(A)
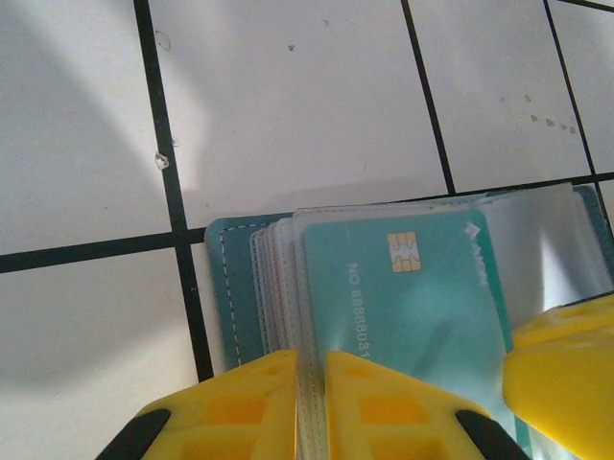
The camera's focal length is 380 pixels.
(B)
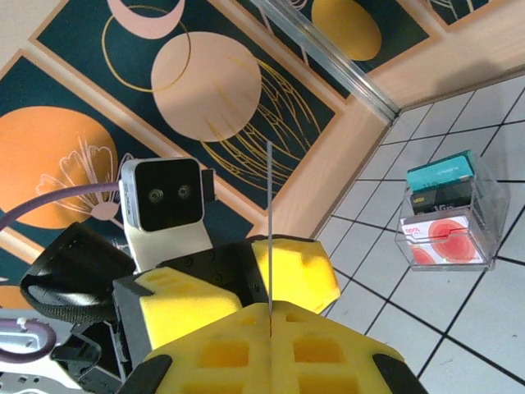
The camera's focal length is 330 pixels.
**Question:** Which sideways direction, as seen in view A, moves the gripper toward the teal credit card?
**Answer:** right

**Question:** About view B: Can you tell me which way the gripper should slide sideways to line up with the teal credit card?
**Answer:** right

